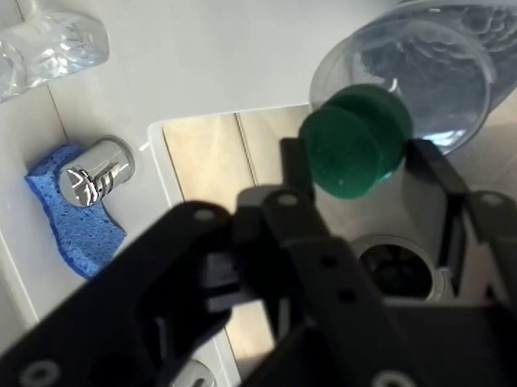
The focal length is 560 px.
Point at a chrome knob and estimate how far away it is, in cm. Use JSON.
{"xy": [97, 170], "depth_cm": 47.4}
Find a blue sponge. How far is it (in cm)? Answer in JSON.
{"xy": [86, 220], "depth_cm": 50.2}
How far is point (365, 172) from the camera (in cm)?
15.9
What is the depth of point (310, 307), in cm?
8.6
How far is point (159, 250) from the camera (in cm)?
10.6
